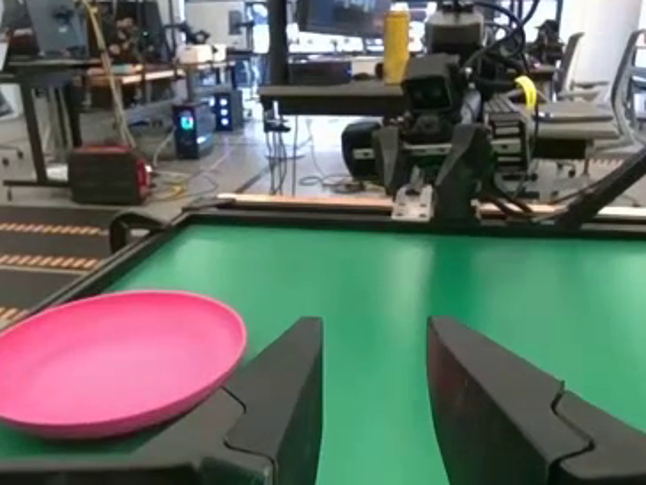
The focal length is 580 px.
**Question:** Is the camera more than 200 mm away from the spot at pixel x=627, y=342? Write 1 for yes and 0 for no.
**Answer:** 1

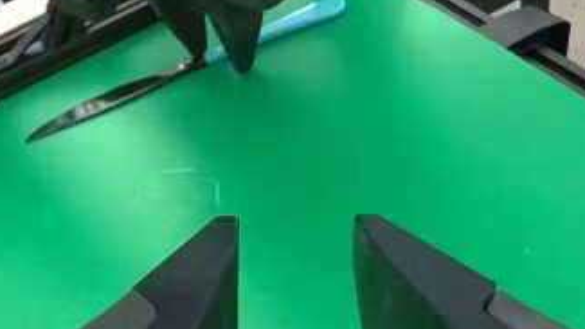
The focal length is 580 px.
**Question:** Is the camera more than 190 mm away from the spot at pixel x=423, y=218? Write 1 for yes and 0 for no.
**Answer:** 1

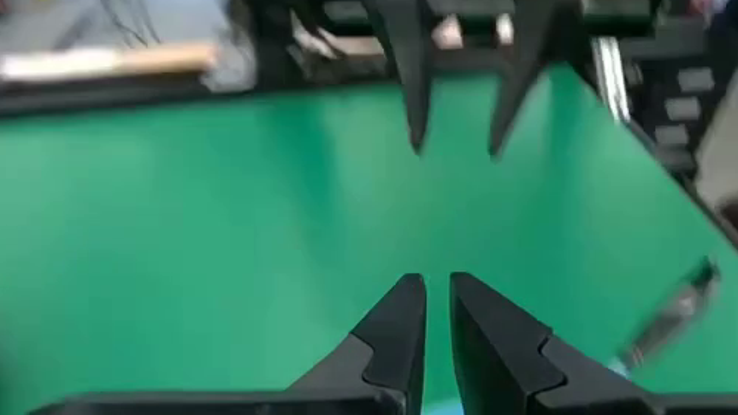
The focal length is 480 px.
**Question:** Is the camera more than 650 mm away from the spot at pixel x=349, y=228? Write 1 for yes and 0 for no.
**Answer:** 0

